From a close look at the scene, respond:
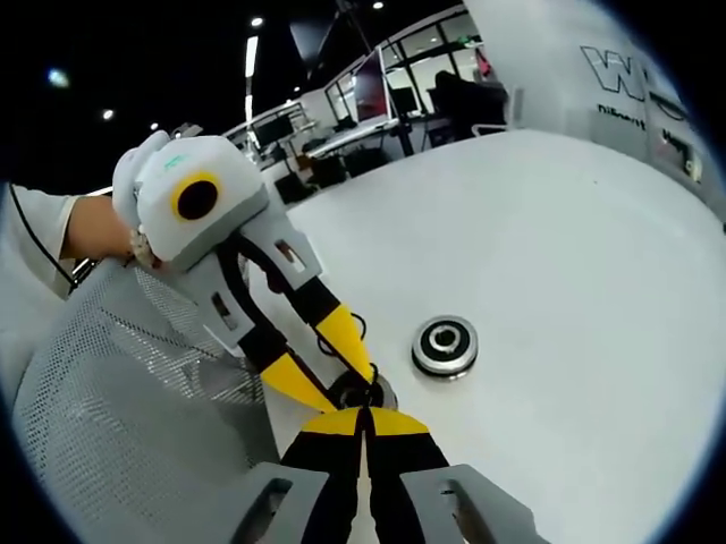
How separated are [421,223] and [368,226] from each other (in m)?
0.076

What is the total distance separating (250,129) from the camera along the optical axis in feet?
13.074

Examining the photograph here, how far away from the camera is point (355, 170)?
228.2cm

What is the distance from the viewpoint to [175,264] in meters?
0.105

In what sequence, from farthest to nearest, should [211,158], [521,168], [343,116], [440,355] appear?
[343,116]
[521,168]
[440,355]
[211,158]

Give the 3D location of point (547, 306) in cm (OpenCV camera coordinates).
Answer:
(13.9, 1.4, 14.5)

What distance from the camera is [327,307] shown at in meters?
0.127

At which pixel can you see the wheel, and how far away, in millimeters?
(374, 393), 127 millimeters

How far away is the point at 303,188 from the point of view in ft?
10.844

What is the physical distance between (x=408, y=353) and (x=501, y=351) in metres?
0.065

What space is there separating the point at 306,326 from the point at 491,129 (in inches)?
69.85

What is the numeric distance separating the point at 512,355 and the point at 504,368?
0.012 metres

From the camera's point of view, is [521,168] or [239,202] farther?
[521,168]

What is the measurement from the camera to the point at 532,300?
0.507 feet

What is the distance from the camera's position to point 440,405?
0.416ft

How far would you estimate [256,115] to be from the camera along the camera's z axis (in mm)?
3808

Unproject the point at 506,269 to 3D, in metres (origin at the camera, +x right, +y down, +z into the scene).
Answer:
(0.125, -0.016, 0.187)

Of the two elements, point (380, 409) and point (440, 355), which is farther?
point (440, 355)
